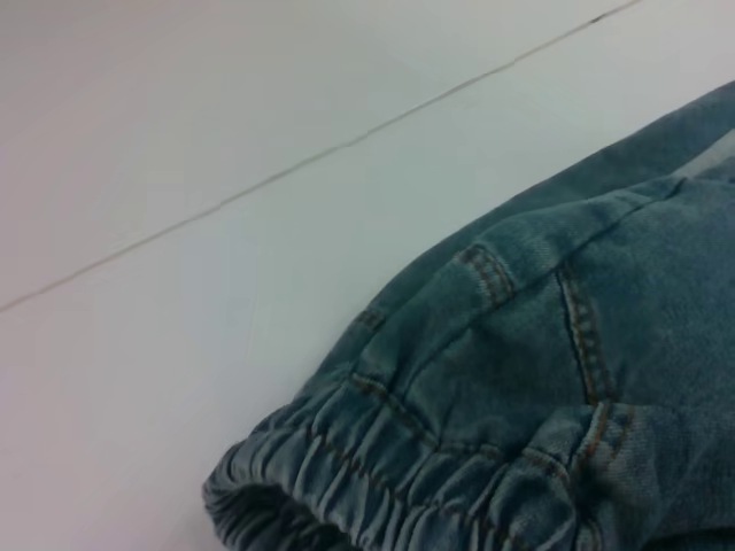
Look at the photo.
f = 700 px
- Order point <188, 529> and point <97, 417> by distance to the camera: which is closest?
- point <188, 529>
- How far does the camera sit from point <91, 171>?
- 44.3 cm
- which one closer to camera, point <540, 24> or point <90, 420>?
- point <90, 420>
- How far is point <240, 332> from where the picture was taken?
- 32.2 cm
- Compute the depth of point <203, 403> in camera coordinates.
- 29.4 cm
